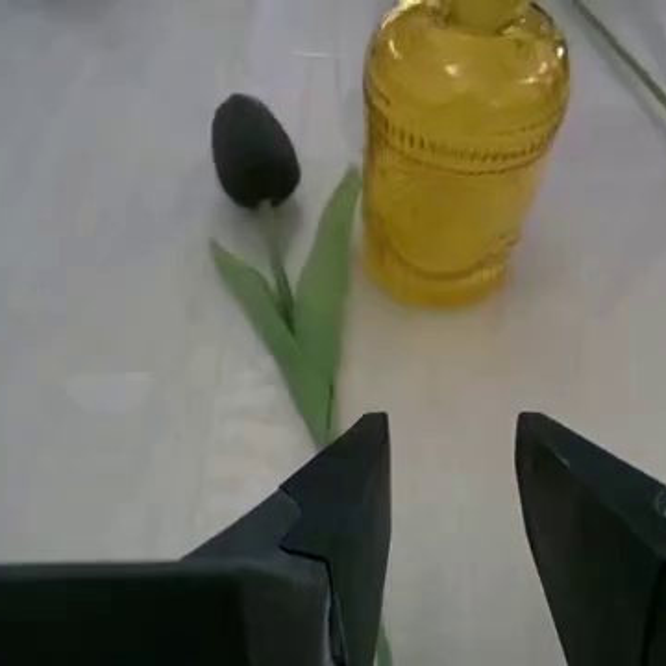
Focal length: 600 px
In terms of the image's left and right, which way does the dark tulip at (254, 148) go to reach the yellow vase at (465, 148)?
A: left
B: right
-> B
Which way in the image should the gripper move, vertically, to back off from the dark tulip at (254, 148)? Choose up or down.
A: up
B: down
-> B
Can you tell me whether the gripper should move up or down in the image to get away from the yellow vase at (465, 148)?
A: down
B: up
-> A
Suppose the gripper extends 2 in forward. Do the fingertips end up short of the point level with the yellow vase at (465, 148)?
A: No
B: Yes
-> B
